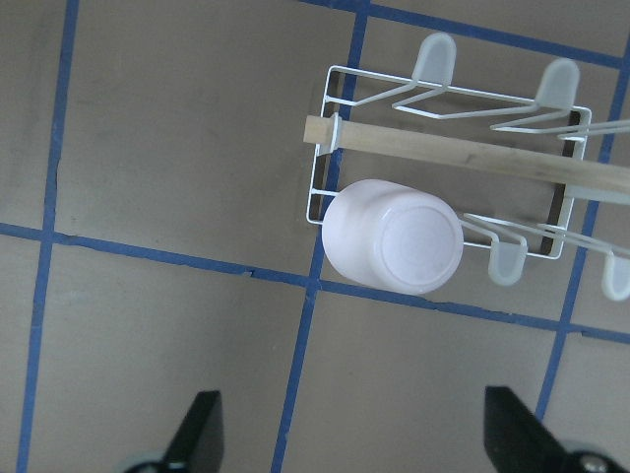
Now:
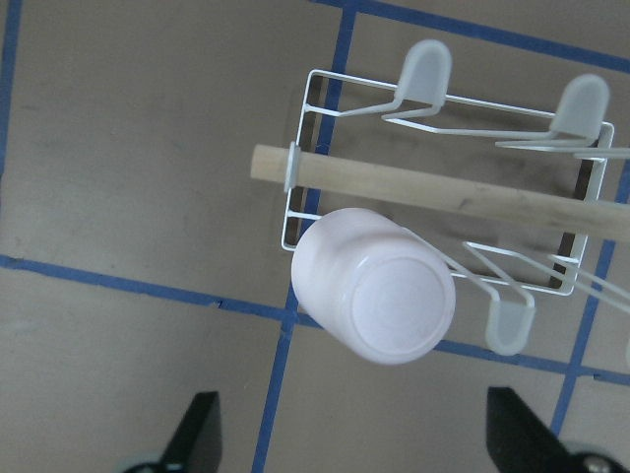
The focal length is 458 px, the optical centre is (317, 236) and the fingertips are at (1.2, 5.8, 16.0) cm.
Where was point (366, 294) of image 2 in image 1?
[392, 236]
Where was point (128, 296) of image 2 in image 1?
[170, 267]
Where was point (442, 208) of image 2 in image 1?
[453, 163]
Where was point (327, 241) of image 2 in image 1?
[355, 202]
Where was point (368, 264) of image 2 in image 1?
[394, 213]
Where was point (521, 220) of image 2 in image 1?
[514, 171]
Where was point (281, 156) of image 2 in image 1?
[327, 123]
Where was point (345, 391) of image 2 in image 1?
[362, 349]
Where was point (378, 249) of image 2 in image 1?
[401, 200]
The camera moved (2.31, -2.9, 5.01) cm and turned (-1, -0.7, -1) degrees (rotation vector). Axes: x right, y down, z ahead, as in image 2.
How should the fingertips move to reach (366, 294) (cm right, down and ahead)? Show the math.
Same point in image 1: (392, 236)
Lens distortion: small
Without the rotation = (392, 236) rotated by (1, 0.7, 1) degrees = (398, 229)
Disparity in y = 229 − 294 = -65 px
Pixels from centre = 229 − 236 = -7 px
Depth = (focal length × move down − pixels from centre × move ahead) ÷ disparity = (458 × (-2.9) − (-7) × 5.01) ÷ (-65) = (-1328.2 − (-35.07)) ÷ (-65) = -1293.13 ÷ (-65) = 19.9 cm
Right of the camera = (x − centre x) × depth ÷ focal length = (366 − 317) × 19.9 ÷ 458 = 2.1 cm
Down from the camera = (y − centre y) × depth ÷ focal length = (294 − 236) × 19.9 ÷ 458 = 2.5 cm
From the fingertips = (right, down, depth) − fingertips = (2.1, 2.5, 19.9) − (1.2, 5.8, 16.0) = (0.9, -3.3, 3.9) cm
Is that point where the fingertips would close? no
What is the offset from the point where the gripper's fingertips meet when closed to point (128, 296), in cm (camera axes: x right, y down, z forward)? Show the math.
Same point in image 1: (170, 267)
Lens distortion: small
Without the rotation = (170, 267) rotated by (1, 0.7, 1) degrees = (176, 256)
Disparity in x = 176 − 128 = 48 px
Pixels from centre = 176 − 317 = -141 px
Depth = (focal length × move right − pixels from centre × move ahead) ÷ disparity = (458 × 2.31 − (-141) × 5.01) ÷ 48 = (1057.98 − (-706.41)) ÷ 48 = 1764.39 ÷ 48 = 36.8 cm
Right of the camera = (x − centre x) × depth ÷ focal length = (128 − 317) × 36.8 ÷ 458 = -15.2 cm
Down from the camera = (y − centre y) × depth ÷ focal length = (296 − 236) × 36.8 ÷ 458 = 4.8 cm
From the fingertips = (right, down, depth) − fingertips = (-15.2, 4.8, 36.8) − (1.2, 5.8, 16.0) = (-16.4, -1.0, 20.8) cm
Is that point where the fingertips would close? no
